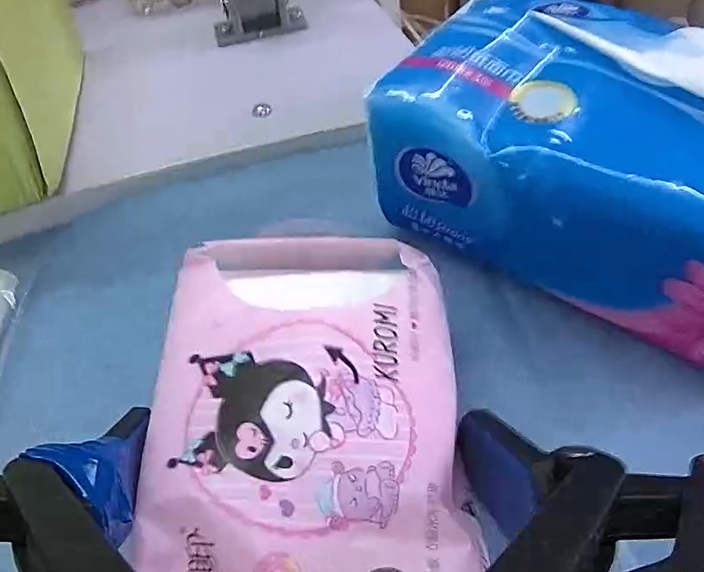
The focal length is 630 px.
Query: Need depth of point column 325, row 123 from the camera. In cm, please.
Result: 24.2
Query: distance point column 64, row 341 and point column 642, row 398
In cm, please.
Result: 17.5
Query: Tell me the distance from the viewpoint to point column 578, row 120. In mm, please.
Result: 157
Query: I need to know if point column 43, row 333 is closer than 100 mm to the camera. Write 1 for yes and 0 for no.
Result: 0
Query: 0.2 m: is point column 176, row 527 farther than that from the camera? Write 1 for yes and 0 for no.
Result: 0
